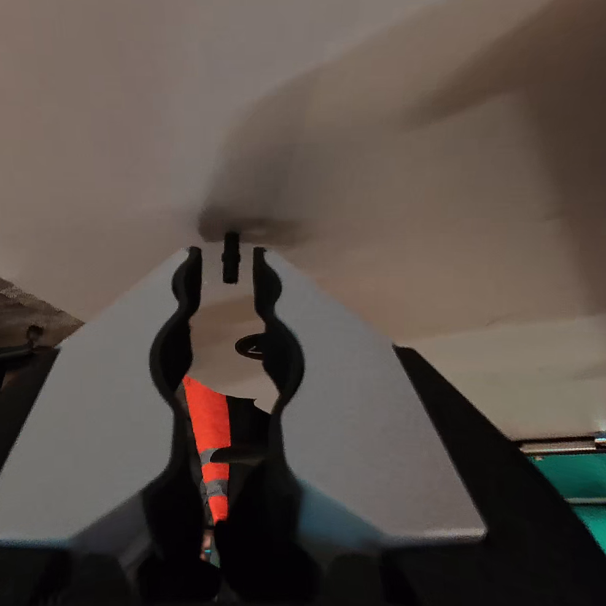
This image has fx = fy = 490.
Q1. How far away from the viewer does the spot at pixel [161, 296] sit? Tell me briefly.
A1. Roughly 106 mm.

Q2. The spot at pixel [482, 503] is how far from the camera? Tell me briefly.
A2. It's roughly 71 mm from the lens.

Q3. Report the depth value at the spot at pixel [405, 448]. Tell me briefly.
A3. Close to 78 mm.

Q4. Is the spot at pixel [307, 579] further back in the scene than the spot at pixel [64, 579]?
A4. yes

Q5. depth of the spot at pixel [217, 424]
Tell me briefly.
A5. It's 1904 mm away.

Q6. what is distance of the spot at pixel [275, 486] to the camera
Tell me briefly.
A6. 76 mm.

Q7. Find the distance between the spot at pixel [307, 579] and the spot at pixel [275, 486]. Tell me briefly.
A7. About 96 mm.

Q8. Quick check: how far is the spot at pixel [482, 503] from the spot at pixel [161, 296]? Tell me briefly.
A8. Looks like 72 mm.

